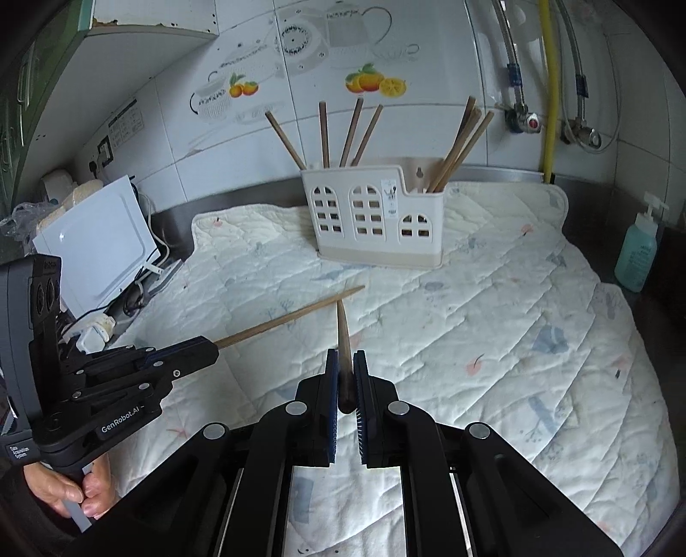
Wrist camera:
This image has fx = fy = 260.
Between pixel 503,138 and pixel 212,165, what's closest to the camera?
Pixel 503,138.

Report the depth value at pixel 371,167. Roughly is fine.
0.29 metres.

What's the camera depth reading for pixel 400,154? Roughly is fine.
0.41 metres.

Pixel 430,209 or pixel 257,425, farther from camera?
Pixel 430,209.

Pixel 509,441 is how far from the camera? Roughly is fine.
0.15 metres.

how far pixel 503,138 from pixel 430,209
Roughly is fine.
0.24 metres.

